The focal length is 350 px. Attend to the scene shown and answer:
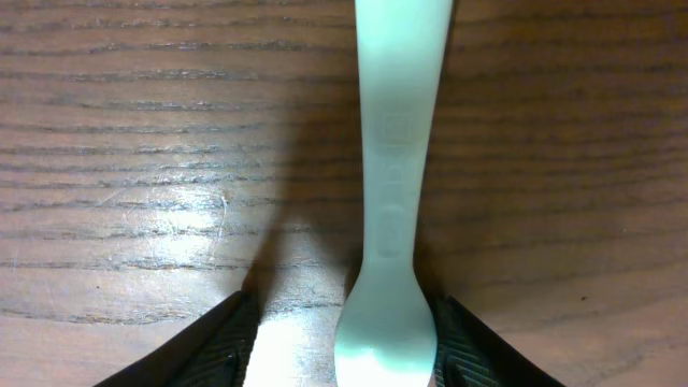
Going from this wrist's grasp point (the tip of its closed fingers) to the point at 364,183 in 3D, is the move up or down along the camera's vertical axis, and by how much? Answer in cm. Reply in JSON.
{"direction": "up", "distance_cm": 3.7}

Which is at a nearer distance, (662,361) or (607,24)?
(607,24)

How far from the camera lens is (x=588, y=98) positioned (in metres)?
0.079

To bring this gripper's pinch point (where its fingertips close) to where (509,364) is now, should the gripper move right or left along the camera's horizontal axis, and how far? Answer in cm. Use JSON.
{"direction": "right", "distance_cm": 3.0}

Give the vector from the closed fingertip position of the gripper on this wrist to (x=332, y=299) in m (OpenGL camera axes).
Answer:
(-0.002, 0.005, -0.002)

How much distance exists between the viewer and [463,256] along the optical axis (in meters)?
0.092

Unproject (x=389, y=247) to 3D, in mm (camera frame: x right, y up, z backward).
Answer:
(12, -13, -84)

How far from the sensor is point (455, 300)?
89 millimetres

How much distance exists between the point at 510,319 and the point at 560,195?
3.8 centimetres

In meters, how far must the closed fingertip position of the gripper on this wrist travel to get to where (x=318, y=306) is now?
0.007

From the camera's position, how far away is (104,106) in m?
0.081

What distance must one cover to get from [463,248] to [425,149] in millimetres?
30

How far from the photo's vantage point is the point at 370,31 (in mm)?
72

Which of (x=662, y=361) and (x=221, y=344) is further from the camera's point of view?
(x=662, y=361)

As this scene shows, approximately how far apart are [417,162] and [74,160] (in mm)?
83

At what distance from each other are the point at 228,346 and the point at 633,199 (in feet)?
0.345

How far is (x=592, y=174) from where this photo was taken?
3.32 inches

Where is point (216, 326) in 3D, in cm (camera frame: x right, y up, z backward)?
(-2.7, -3.0, -7.7)

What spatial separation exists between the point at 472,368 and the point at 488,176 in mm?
43

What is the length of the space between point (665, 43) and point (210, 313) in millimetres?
119

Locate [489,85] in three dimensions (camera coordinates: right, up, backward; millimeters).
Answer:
(34, 24, -79)

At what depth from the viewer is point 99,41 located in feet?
0.252

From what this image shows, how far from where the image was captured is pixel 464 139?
82 mm

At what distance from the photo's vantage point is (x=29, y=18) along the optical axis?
0.076m
